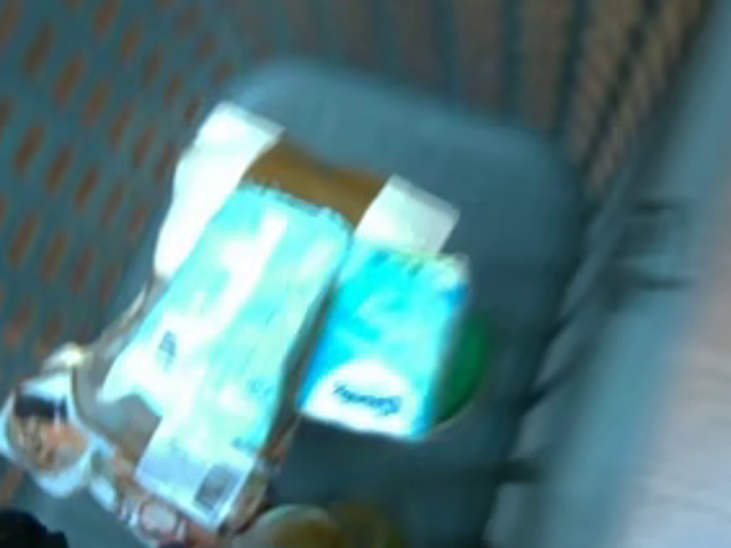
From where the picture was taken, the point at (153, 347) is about 40cm away.
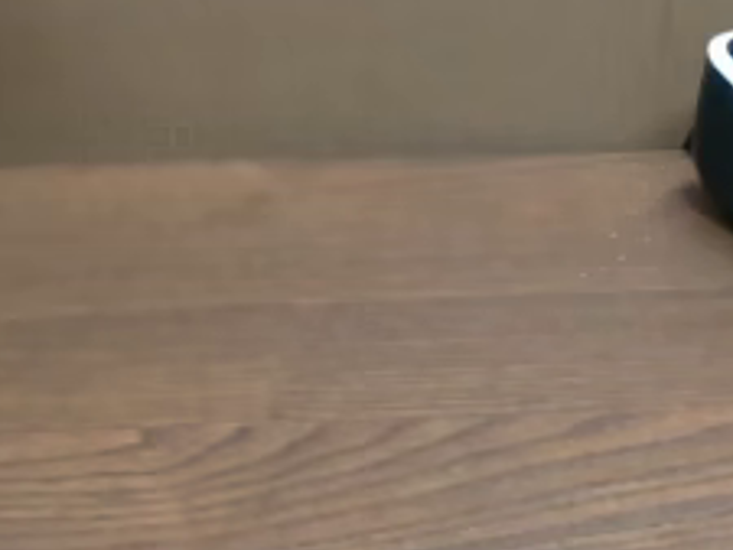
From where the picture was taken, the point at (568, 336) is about 45cm away.
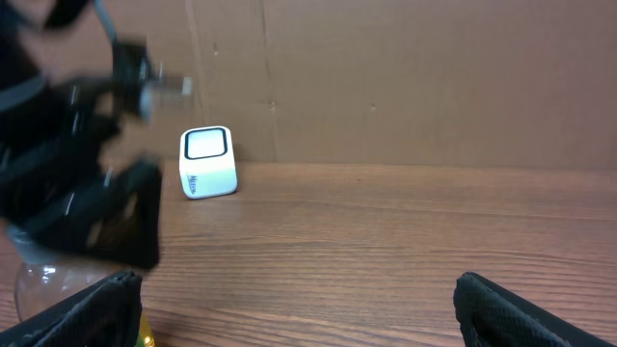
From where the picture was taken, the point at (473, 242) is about 39cm away.
